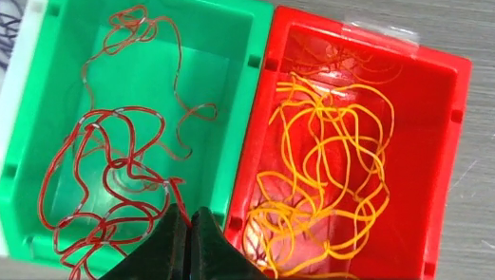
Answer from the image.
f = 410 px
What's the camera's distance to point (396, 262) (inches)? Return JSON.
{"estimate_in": 10.0}
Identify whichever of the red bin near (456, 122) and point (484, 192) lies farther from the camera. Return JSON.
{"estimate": "point (484, 192)"}
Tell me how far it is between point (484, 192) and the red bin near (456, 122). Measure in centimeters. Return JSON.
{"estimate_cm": 11.8}
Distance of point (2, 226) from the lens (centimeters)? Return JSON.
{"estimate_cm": 21.0}
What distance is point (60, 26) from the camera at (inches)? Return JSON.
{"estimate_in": 8.4}
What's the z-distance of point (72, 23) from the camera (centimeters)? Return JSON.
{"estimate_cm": 23.0}
